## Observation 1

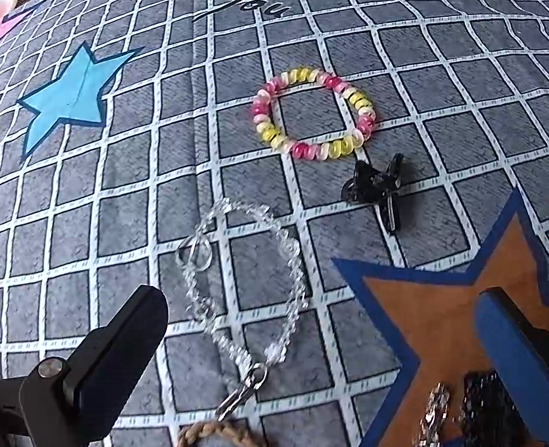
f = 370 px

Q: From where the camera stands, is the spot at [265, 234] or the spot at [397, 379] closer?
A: spot at [397, 379]
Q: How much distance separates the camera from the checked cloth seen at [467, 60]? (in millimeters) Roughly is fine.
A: 211
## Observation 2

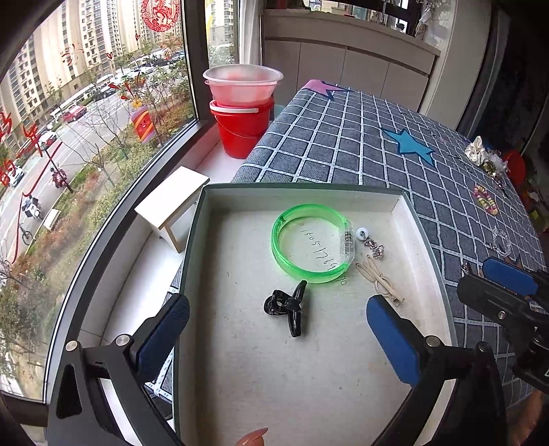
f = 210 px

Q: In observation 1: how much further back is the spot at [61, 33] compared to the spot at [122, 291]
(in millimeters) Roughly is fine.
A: 139
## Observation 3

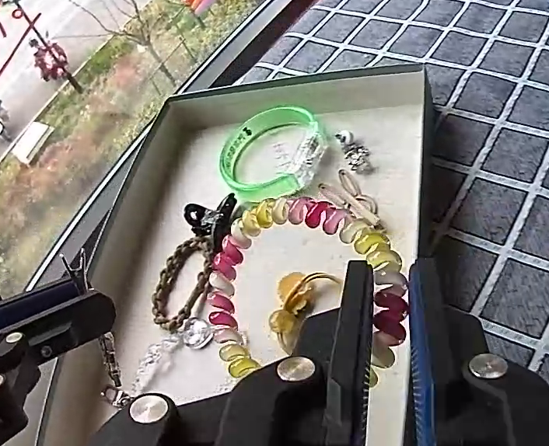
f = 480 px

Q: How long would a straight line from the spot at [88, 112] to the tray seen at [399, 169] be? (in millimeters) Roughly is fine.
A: 876
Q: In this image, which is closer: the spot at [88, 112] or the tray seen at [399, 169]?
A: tray seen at [399, 169]
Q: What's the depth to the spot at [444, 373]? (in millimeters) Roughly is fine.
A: 79
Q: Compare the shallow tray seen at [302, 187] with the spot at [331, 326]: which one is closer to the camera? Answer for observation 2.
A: spot at [331, 326]
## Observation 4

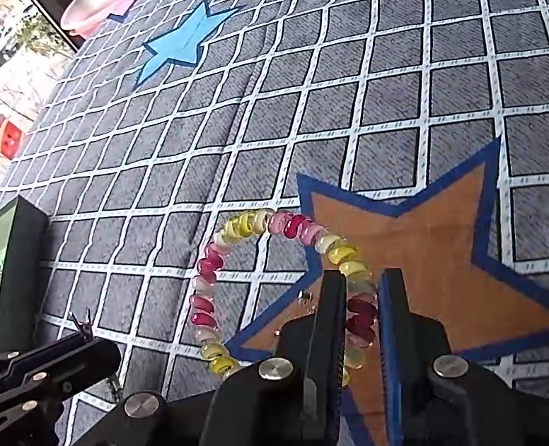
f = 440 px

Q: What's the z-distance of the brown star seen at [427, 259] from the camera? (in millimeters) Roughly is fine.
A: 177
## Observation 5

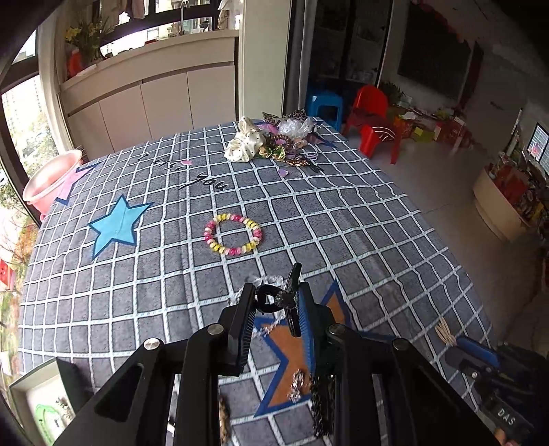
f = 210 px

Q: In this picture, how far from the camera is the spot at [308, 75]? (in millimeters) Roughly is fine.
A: 1019
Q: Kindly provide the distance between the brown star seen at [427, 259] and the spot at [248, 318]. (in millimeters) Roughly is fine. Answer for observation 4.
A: 89
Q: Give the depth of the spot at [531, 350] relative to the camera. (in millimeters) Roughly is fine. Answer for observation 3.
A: 201
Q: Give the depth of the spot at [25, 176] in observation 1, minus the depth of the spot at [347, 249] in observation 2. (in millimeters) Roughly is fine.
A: 55
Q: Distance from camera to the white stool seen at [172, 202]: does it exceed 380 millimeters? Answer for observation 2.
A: yes
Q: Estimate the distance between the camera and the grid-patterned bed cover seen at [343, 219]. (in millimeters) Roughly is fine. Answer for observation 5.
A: 297
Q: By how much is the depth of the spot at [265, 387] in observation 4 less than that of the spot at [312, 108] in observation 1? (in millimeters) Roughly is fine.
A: 132
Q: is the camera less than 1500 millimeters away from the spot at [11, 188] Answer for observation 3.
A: yes
